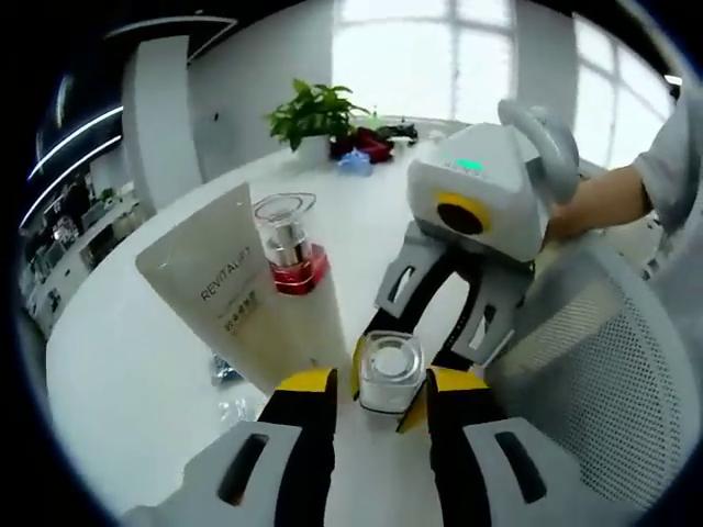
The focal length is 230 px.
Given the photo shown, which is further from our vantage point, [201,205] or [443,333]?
[201,205]

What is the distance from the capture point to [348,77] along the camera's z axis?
1597 mm

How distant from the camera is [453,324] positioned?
0.252m

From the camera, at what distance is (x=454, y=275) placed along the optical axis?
31.8 cm

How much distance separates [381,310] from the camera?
0.151 meters

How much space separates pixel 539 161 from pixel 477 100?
2.195m

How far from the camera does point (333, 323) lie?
0.169m

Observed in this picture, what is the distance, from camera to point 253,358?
96mm

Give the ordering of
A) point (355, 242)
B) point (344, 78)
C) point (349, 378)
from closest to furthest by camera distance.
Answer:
point (349, 378) → point (355, 242) → point (344, 78)

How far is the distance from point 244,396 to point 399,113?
224.6cm

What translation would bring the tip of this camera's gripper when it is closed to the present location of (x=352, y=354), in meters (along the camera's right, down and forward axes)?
(-0.021, 0.035, 0.105)

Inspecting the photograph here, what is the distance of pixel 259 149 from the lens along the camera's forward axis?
2160 mm

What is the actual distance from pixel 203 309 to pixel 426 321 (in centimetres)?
22.9

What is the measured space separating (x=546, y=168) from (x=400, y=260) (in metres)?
0.107

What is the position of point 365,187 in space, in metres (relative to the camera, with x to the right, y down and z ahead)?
(-0.026, -0.229, 0.608)

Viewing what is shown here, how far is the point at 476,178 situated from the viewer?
75mm

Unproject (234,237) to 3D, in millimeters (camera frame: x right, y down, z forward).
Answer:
(-57, -14, 82)

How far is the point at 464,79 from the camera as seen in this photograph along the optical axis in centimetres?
140.1

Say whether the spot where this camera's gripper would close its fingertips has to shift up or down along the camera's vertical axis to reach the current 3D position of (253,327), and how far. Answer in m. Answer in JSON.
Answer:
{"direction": "up", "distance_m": 0.024}

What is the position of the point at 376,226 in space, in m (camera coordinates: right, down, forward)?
(0.003, -0.082, 0.429)

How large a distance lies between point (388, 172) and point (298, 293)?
27.16 inches

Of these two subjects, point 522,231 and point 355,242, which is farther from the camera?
point 355,242

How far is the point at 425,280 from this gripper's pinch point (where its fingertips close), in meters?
0.061

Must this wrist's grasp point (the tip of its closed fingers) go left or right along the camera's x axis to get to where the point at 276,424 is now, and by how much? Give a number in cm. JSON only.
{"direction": "left", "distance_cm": 2.8}

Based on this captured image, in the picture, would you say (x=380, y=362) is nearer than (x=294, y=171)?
Yes

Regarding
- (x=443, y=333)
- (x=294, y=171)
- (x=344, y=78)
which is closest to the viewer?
(x=443, y=333)

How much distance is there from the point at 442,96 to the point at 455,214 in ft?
7.159
